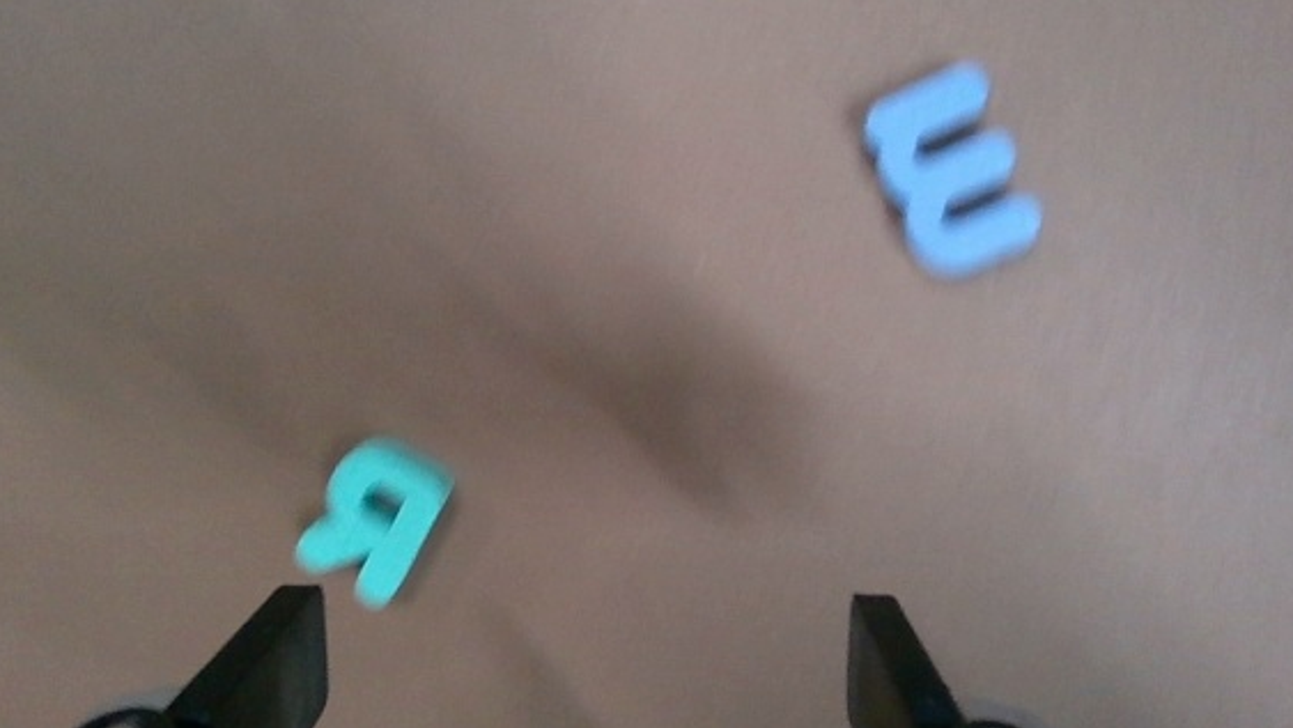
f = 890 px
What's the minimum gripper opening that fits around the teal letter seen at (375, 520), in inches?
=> I'd put it at 1 in.
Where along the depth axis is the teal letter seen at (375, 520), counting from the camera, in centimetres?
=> I'd say 20 cm.
